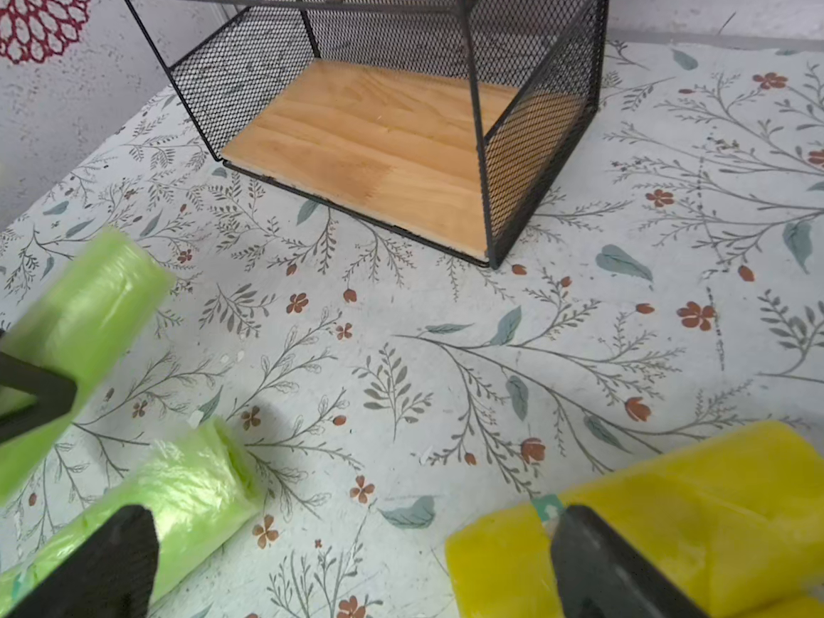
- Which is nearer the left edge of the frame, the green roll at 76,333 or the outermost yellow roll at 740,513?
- the green roll
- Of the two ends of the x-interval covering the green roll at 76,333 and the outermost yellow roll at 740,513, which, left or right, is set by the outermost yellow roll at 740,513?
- right
